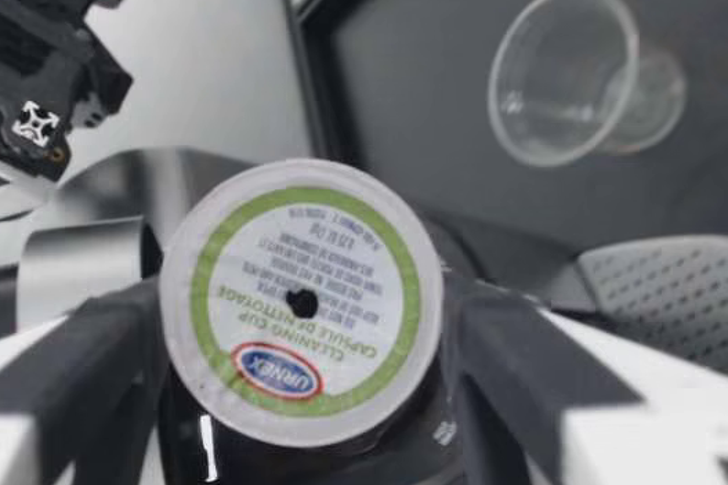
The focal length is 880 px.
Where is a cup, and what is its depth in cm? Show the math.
Pixel: (579, 89)
Endpoints: (515, 20), (633, 153)
Size in the image = √((633 − 515)² + (153 − 20)²) = 178 px
Physical size ≈ 10.1 cm
Depth = focal length × physical size ÷ size in the image = 880 × 10.1 ÷ 178 = 49.9 cm
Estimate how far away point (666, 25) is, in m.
0.482
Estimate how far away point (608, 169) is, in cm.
50.6
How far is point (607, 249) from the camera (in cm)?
46.5
